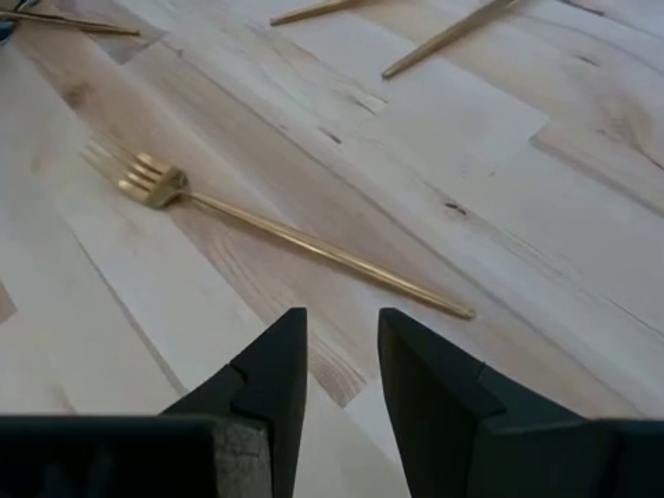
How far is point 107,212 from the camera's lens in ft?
0.79

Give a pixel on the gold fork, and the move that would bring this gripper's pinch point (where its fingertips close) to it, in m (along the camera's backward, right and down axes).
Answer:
(284, 234), offset (-0.109, -0.027, -0.026)

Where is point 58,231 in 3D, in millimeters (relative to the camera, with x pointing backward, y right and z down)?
(-238, -151, -10)

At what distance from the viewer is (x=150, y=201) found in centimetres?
23.5

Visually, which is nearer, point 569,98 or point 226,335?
point 226,335

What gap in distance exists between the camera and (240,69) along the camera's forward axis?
279mm

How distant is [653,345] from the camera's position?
18.0cm

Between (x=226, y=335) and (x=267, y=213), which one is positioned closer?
(x=226, y=335)

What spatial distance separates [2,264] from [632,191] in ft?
1.04

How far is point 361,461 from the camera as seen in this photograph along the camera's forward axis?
0.563 feet

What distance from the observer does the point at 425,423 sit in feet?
0.26

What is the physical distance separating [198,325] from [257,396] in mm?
149

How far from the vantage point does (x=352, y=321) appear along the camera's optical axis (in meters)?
0.20

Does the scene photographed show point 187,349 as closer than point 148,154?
Yes

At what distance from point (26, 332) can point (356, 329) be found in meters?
0.16

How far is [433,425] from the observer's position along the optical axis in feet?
0.24

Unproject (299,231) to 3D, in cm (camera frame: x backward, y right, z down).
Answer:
(-22.0, -1.6, -0.8)

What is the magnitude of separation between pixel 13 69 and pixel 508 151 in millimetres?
338
